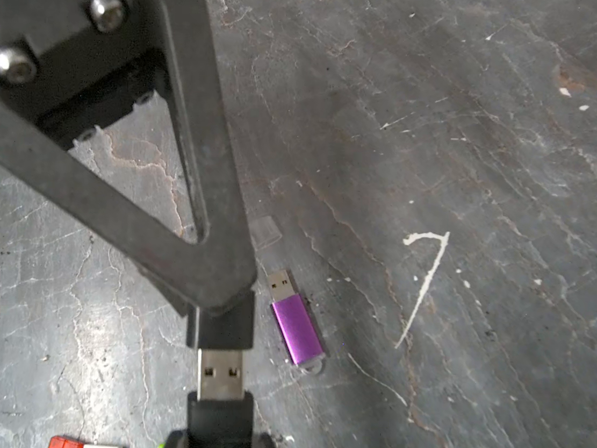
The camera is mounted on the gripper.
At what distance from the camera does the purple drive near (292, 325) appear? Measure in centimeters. 18.8 cm, roughly.
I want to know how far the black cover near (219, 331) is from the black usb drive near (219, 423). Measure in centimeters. Close to 2.2 cm.
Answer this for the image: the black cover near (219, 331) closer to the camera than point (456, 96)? yes
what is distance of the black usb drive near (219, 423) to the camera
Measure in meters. Around 0.085 m.
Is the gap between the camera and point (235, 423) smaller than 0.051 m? no
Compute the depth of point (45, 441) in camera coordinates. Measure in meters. Roughly 0.156 m from the viewpoint.
